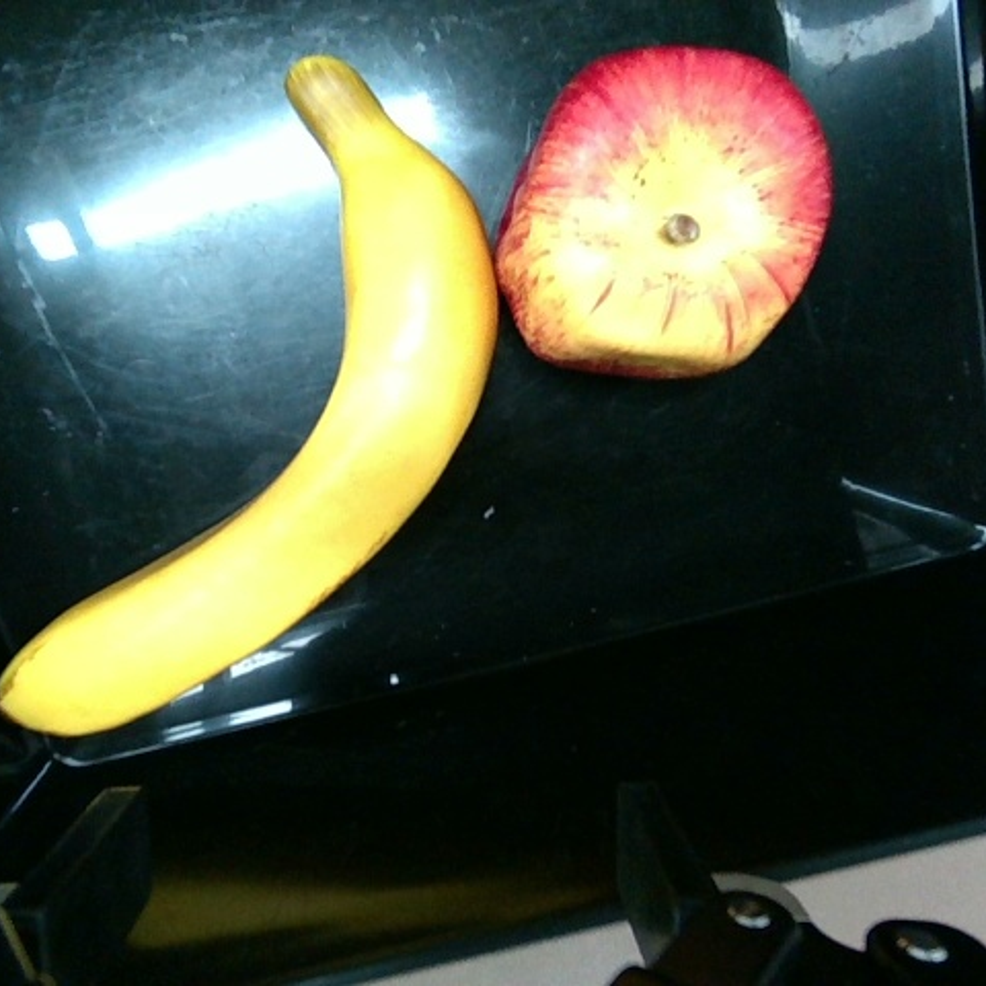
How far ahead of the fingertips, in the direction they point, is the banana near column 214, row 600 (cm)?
approximately 3.3 cm
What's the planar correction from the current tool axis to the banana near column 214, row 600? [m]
left: 0.044 m, up: 0.035 m
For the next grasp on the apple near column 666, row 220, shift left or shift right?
right
